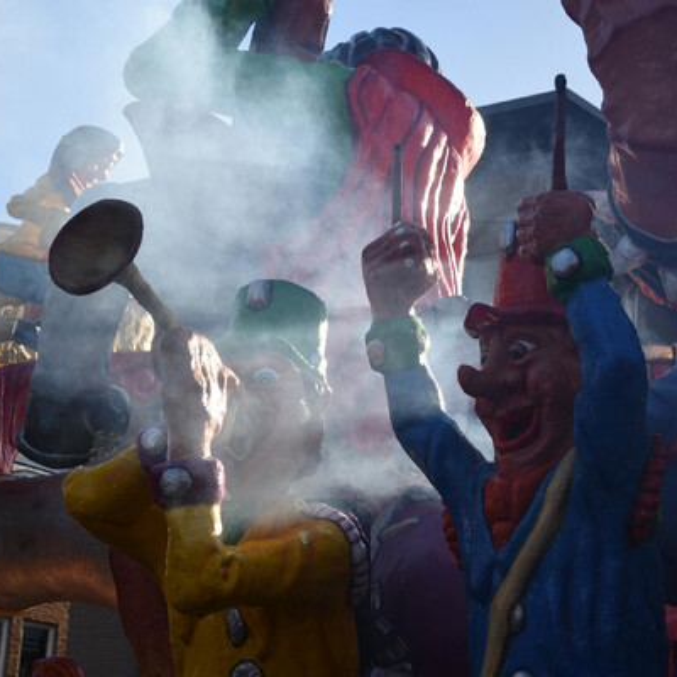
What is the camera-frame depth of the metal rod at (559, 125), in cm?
264.3
